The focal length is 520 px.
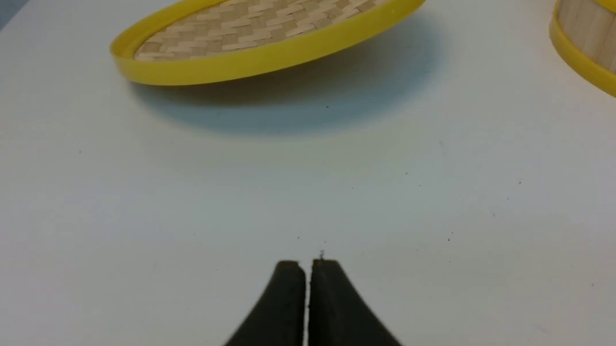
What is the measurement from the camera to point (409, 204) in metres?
0.315

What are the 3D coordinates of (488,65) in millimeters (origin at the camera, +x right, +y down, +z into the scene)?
(150, -90, 436)

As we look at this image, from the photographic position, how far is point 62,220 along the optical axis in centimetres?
30.8

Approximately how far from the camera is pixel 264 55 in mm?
321

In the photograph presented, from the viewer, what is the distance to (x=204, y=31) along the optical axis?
44.7 centimetres

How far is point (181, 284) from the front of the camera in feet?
0.895

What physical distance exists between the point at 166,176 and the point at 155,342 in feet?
0.395

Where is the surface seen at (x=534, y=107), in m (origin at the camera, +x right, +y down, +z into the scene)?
(0.167, -0.049, 0.390)

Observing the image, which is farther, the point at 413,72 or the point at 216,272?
the point at 413,72

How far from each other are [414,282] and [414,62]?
0.747 feet

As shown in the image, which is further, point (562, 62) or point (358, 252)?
point (562, 62)

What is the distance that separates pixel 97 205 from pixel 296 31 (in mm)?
196

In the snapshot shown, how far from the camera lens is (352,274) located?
0.907ft

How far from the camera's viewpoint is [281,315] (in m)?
0.090

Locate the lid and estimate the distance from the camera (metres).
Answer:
(270, 27), 0.430 metres

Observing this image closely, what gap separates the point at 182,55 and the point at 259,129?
3.60 inches

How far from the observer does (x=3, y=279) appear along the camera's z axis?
275mm
